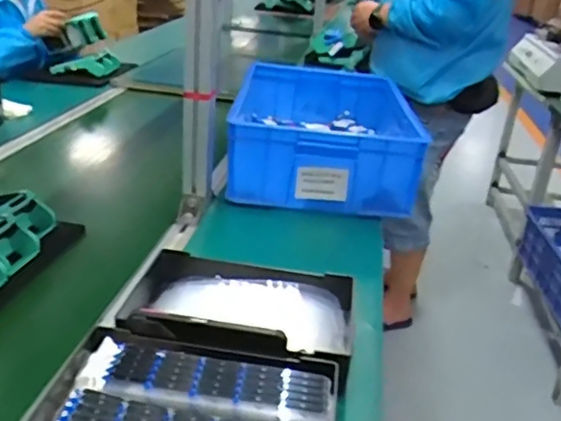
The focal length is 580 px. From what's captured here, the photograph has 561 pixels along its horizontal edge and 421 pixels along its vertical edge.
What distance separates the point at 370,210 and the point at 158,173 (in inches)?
40.38

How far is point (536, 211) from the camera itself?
6.579 feet

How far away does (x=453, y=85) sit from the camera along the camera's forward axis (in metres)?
1.724

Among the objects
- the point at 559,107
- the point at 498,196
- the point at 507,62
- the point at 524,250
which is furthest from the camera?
the point at 498,196

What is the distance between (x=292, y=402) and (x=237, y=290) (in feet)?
0.688

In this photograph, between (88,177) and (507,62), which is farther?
(507,62)

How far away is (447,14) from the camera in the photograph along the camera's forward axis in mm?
1426

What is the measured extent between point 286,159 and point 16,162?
1205 mm

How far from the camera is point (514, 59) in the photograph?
94.98 inches

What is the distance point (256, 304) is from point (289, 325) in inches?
1.83

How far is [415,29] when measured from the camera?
1.437 meters

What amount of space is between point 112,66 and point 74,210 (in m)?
0.522

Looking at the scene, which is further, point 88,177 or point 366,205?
point 88,177

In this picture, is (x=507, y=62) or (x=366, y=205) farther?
(x=507, y=62)

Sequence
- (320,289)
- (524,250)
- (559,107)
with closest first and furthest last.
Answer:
(320,289) < (559,107) < (524,250)

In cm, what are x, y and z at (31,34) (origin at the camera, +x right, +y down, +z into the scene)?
(-71.2, -50.4, 164.9)

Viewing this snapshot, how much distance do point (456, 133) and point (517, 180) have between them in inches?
44.26

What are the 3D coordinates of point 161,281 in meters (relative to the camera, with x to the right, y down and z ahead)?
(-0.153, 0.091, 0.746)

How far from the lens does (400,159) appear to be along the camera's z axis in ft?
3.150

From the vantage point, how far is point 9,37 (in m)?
1.562

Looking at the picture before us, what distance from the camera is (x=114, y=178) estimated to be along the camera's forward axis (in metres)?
1.868

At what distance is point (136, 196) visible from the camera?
1.934 m

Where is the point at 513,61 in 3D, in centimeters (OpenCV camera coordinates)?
(98.2, -63.0, 242.4)
